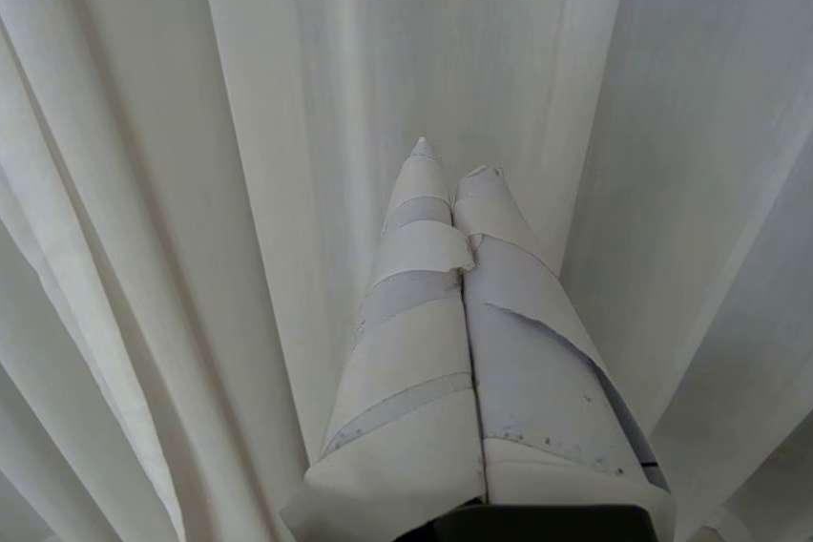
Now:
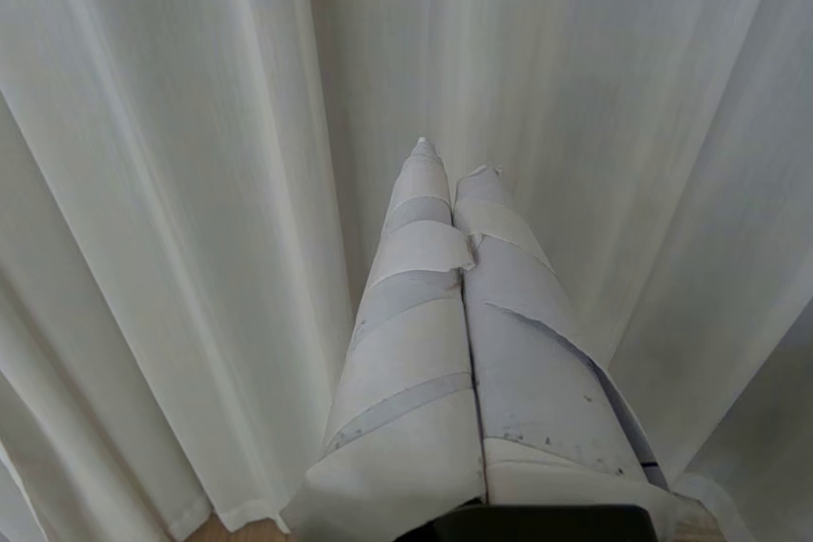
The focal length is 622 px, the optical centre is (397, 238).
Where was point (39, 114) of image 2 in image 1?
[262, 136]
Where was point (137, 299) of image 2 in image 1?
[311, 326]
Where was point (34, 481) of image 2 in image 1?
[186, 513]
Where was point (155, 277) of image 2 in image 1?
[335, 304]
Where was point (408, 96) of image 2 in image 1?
[660, 119]
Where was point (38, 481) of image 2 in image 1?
[189, 513]
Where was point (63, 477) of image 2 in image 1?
[208, 508]
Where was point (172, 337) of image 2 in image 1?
[335, 364]
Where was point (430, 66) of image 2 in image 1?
[694, 87]
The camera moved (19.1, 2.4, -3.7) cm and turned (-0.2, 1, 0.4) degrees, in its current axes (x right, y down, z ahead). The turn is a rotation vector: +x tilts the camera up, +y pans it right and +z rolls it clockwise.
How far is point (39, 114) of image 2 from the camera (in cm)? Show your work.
Match in image 1: (262, 136)
Lens distortion: small
With the camera's turn undone = (262, 136) rotated by (0.2, -1, -0.4) degrees = (250, 134)
Disparity in x = 250 - 39 = 211 px
Pixels from centre = 250 - 397 = -147 px
Depth = (focal length * move right - pixels from centre * move ahead) / disparity = (622 * 19.1 - (-147) * (-3.7)) / 211 = (11880.2 - 543.9) / 211 = 11336.3 / 211 = 53.7 cm
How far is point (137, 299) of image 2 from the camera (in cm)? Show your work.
Match in image 1: (311, 326)
Lens distortion: small
With the camera's turn undone = (311, 326) rotated by (0.2, -1, -0.4) degrees = (301, 325)
Disparity in x = 301 - 137 = 164 px
Pixels from centre = 301 - 397 = -96 px
Depth = (focal length * move right - pixels from centre * move ahead) / disparity = (622 * 19.1 - (-96) * (-3.7)) / 164 = (11880.2 - 355.2) / 164 = 11525 / 164 = 70.3 cm
